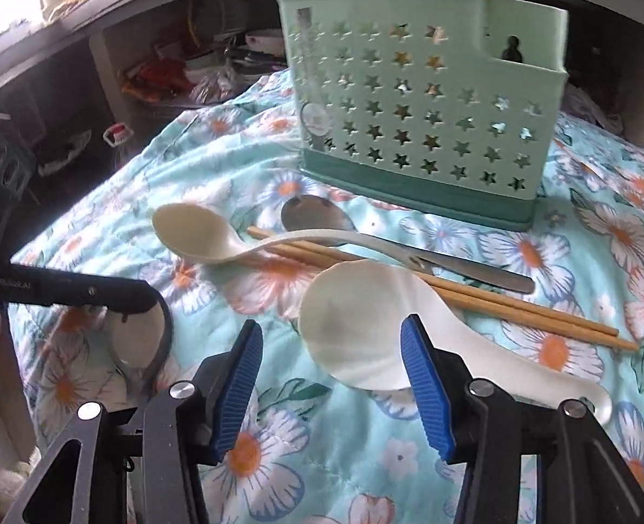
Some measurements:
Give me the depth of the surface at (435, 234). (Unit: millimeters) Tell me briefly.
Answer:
The camera is 192mm from the surface at (435, 234).
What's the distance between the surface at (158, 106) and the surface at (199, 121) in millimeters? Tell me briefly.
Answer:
The distance is about 693mm.
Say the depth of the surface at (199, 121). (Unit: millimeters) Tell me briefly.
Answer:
Looks like 321mm.
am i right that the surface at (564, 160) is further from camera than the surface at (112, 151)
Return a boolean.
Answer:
False
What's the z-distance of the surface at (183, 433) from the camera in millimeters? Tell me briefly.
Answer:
I'd estimate 64mm.
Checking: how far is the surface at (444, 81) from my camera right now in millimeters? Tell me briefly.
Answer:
About 148mm from the camera.
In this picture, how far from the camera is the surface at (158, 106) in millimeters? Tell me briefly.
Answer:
That's 830mm.
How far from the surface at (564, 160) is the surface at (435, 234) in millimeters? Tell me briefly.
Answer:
Around 157mm, point to point.
